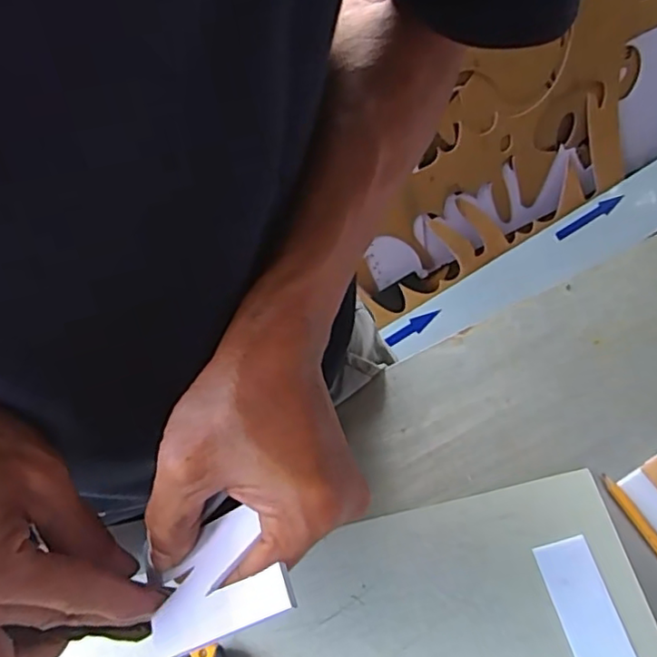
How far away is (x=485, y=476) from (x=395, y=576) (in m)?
0.099

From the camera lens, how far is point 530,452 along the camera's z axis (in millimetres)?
448

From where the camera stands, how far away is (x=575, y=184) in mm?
1473

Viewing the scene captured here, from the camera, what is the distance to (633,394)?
0.468 metres

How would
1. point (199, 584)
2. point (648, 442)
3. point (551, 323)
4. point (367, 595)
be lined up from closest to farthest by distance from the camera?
1. point (199, 584)
2. point (367, 595)
3. point (648, 442)
4. point (551, 323)

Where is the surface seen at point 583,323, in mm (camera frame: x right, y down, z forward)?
(217, -4, 508)

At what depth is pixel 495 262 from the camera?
1.403 metres

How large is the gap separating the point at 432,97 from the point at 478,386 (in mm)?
241

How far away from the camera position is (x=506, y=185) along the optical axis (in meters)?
1.411

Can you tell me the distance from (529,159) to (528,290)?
30.4cm

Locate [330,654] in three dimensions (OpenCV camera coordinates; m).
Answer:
(0.002, 0.214, 0.377)

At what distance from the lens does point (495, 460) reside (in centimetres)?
44.2

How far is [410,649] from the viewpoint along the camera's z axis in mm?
377

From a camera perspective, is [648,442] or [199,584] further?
[648,442]

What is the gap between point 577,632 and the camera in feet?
1.241

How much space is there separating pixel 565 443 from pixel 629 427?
51 millimetres

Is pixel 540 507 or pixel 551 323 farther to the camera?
pixel 551 323

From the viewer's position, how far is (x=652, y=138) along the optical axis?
1.487m

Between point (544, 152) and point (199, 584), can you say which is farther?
point (544, 152)

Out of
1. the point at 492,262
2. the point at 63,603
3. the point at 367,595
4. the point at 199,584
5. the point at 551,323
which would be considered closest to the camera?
the point at 63,603

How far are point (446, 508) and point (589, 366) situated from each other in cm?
17.6

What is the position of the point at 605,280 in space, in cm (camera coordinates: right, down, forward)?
(24.5, -4.1, 52.8)

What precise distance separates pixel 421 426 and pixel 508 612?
143 millimetres
